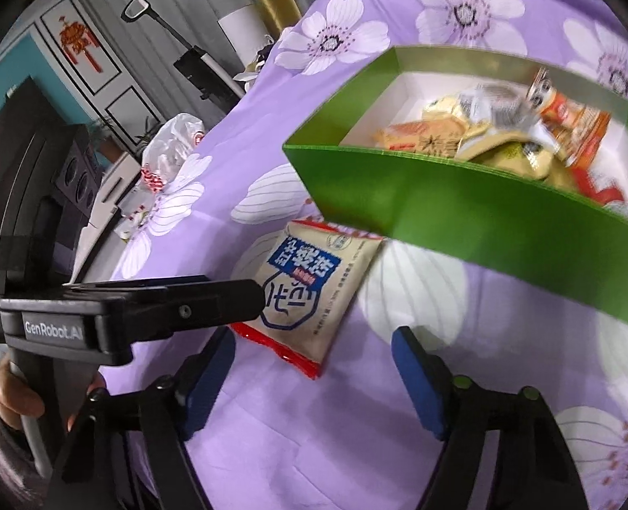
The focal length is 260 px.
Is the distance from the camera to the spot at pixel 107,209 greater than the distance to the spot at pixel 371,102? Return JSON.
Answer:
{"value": true}
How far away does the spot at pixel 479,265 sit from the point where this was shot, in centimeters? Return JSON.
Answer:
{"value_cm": 12.6}
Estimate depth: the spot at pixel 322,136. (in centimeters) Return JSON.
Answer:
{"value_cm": 15.9}
